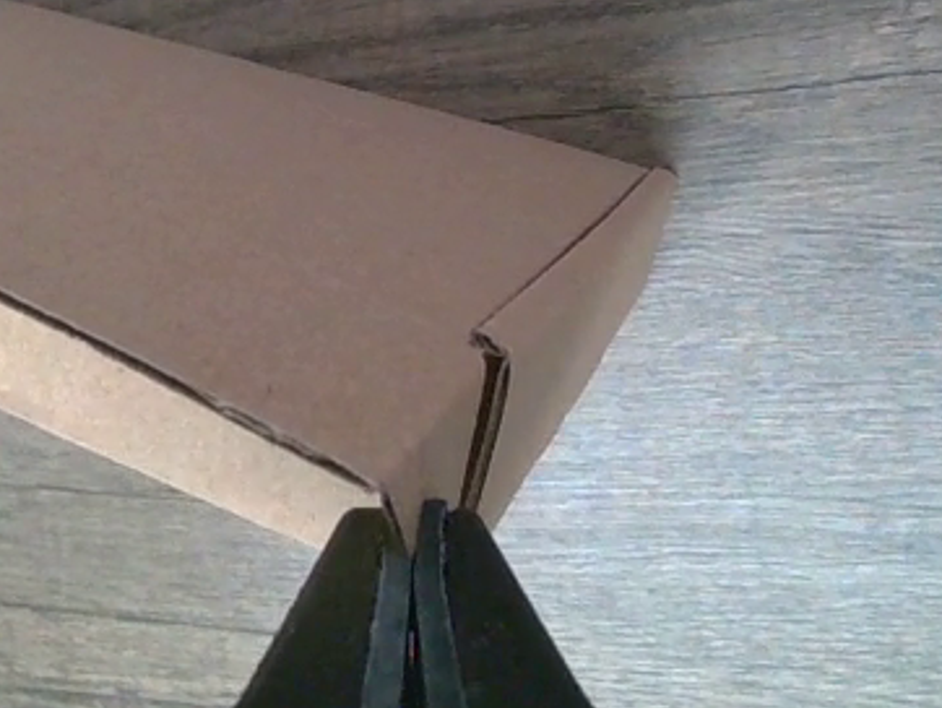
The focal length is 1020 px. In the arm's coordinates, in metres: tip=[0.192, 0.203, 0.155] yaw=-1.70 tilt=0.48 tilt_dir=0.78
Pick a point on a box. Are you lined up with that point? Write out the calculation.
Box: at (303, 298)
Where the gripper would land: (491, 473)
Error right in the image ≈ -0.022 m
Error up in the image ≈ 0.019 m
Image right, in the arm's axes = (cos(yaw), sin(yaw)) = (cos(-1.70), sin(-1.70)) = (-0.129, -0.992)
Image up, in the arm's axes = (-sin(yaw), cos(yaw)) = (0.992, -0.129)
Move = error right · image right + error up · image up = -0.022 · (-0.129, -0.992) + 0.019 · (0.992, -0.129) = (0.022, 0.019) m
Goal = tip + move = (0.192, 0.203) + (0.022, 0.019) = (0.214, 0.222) m
Length of the move = √(0.022² + 0.019²) = 0.029 m
Lined up (within 0.02 m)? 0.029 ≥ 0.02, so no
